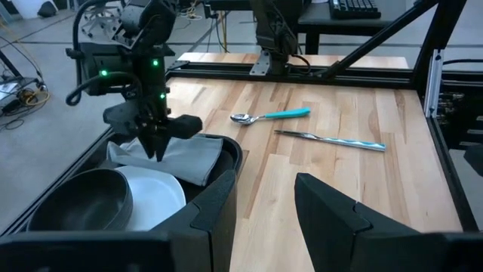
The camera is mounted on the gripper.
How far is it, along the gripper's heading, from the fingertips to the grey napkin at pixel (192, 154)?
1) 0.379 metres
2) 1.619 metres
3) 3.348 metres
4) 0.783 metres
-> 1) 0.379 metres
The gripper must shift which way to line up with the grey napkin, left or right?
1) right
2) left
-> 2) left
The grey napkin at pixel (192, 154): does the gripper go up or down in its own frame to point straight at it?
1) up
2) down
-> 2) down
